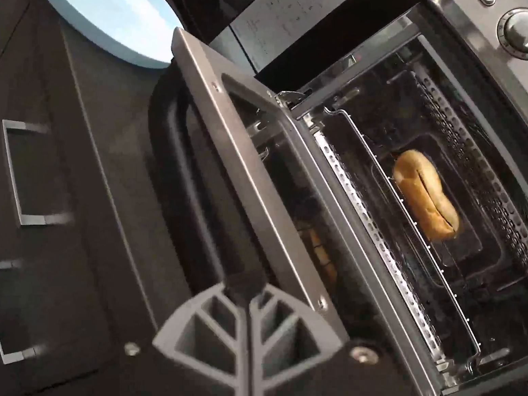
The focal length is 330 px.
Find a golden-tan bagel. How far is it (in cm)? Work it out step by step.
Position in the image: (415, 175)
Edges: (402, 153), (450, 237)
Apparent size = √((450 - 402)² + (237 - 153)²) = 97 px
Physical size ≈ 10.0 cm
Distance = focal length × physical size / apparent size = 330 × 10.0 / 97 = 34.0 cm
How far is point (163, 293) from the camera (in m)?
0.198
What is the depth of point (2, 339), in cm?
31.7
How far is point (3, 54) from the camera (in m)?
0.338
